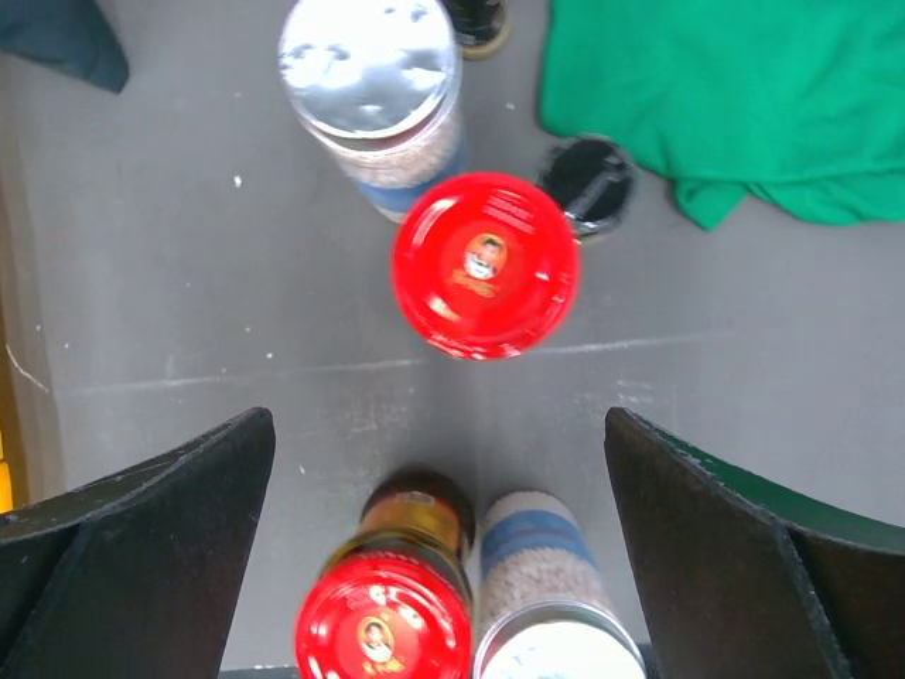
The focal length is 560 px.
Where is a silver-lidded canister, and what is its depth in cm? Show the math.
Position in the image: (369, 67)
Endpoints: (297, 112), (457, 108)
Span in the image = √((457 − 297)² + (112 − 108)²) = 160 px
Real span ≈ 5.4 cm
Depth = focal length × real span ÷ span in the image = 560 × 5.4 ÷ 160 = 18.9 cm
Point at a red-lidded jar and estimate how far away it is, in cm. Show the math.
Position in the image: (485, 255)
Endpoints: (392, 265), (579, 265)
Span in the image = 579 − 392 = 187 px
Real span ≈ 6.5 cm
Depth = focal length × real span ÷ span in the image = 560 × 6.5 ÷ 187 = 19.5 cm
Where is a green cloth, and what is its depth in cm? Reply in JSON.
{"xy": [771, 99], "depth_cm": 29.6}
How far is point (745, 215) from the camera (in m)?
0.32
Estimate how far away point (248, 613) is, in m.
0.34
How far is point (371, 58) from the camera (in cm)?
17.8
